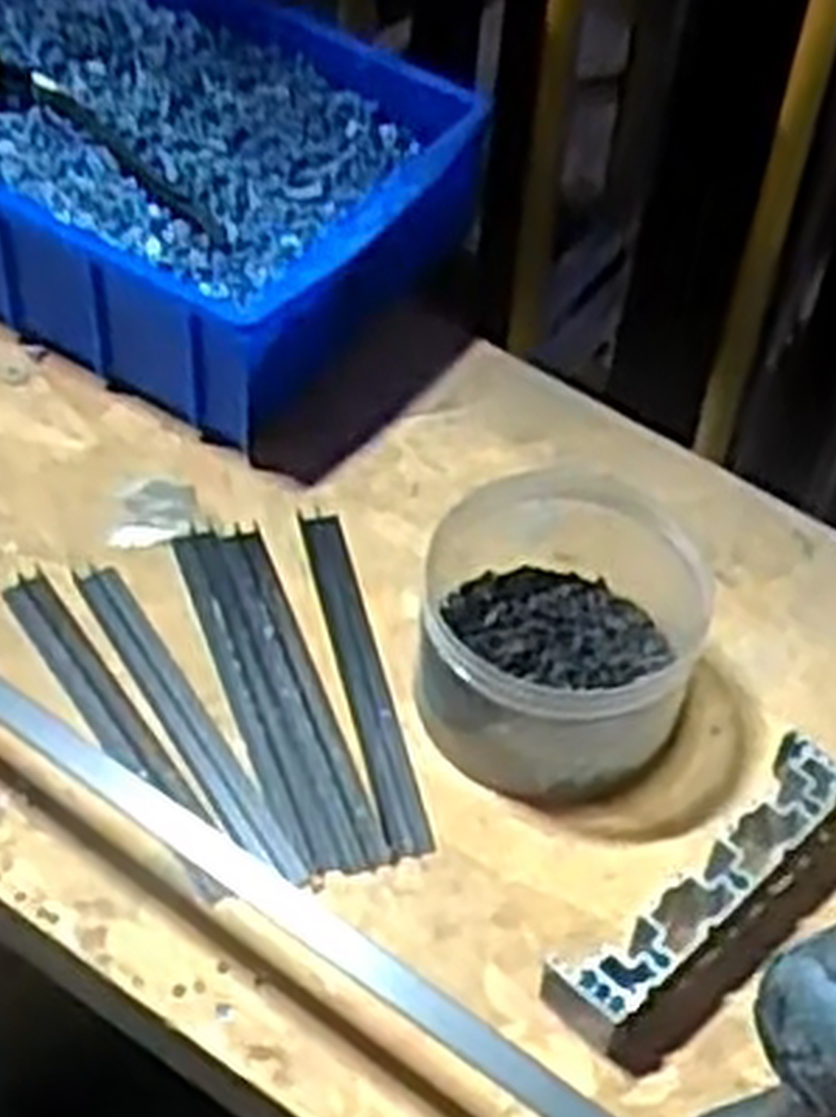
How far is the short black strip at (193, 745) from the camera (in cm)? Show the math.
Edges: (89, 570), (293, 882)
Physical size ~ 15.3 cm
Size in the image = sqrt((293 - 89)**2 + (882 - 570)**2) = 373 px
Focal length ~ 1780 px
Depth = focal length * physical size / size in the image = 1780 * 15.3 / 373 = 73.0 cm
